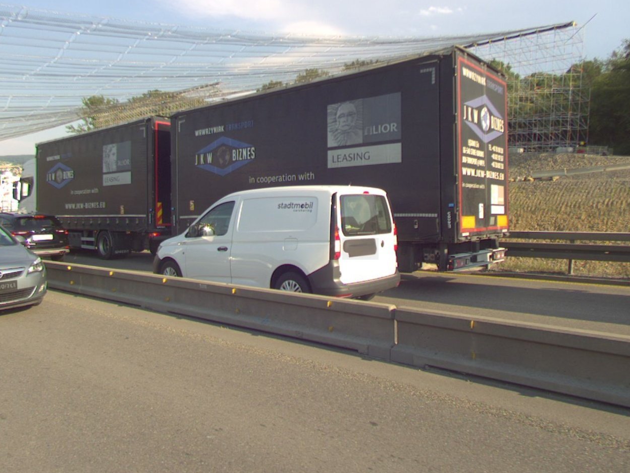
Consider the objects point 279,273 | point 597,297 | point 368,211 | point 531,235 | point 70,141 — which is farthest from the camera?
point 70,141

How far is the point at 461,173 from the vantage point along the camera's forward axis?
27.0 feet

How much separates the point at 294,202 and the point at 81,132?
11918 mm

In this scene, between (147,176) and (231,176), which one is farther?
(147,176)

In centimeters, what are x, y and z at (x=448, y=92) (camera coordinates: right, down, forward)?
(218, -230, 825)

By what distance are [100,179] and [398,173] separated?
33.5 ft

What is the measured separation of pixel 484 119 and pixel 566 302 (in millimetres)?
3298

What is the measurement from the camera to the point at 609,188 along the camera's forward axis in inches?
2363

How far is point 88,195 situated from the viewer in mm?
15732

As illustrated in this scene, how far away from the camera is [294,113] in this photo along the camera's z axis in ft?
33.5

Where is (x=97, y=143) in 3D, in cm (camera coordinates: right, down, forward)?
(-682, -281, 1535)

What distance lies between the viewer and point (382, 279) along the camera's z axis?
6.44 metres

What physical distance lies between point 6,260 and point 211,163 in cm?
503

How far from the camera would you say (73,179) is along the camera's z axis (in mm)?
16449

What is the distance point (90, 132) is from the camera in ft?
51.0

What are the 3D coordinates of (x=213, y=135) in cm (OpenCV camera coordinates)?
(-241, -233, 1178)

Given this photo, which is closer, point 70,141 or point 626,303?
point 626,303

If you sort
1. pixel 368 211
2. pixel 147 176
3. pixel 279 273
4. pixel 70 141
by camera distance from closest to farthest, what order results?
1. pixel 368 211
2. pixel 279 273
3. pixel 147 176
4. pixel 70 141

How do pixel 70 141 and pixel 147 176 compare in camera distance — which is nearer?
pixel 147 176

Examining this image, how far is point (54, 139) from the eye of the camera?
17147 mm

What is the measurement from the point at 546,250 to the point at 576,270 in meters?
0.75

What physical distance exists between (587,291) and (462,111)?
3.64m

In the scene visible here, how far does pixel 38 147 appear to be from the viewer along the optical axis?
1795 cm
